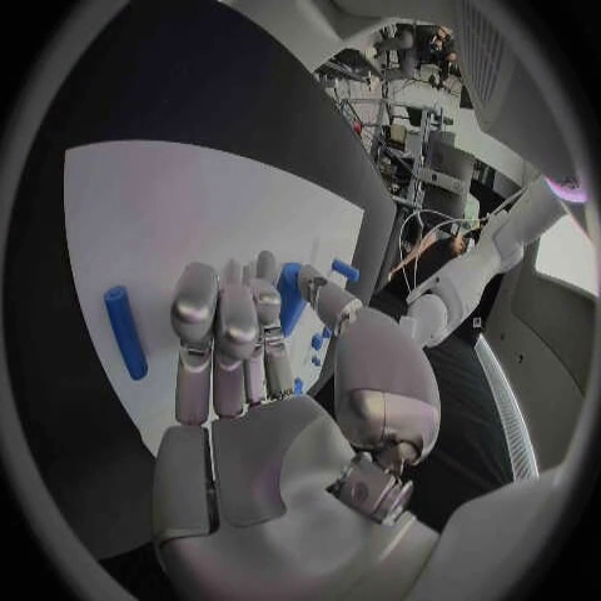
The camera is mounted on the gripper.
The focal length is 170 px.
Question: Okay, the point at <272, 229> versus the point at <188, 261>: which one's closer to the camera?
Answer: point at <188, 261>

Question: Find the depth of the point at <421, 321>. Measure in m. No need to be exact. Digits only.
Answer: 0.29

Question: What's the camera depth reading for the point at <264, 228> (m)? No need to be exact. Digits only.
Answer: 0.14

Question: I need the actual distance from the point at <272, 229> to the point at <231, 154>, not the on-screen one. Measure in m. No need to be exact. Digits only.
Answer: 0.07

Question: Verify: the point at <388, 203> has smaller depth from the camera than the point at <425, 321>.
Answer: No

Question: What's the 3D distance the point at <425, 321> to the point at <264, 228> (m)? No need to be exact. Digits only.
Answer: 0.34

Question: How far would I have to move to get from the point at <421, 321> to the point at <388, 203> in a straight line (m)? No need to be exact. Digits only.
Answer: 0.31

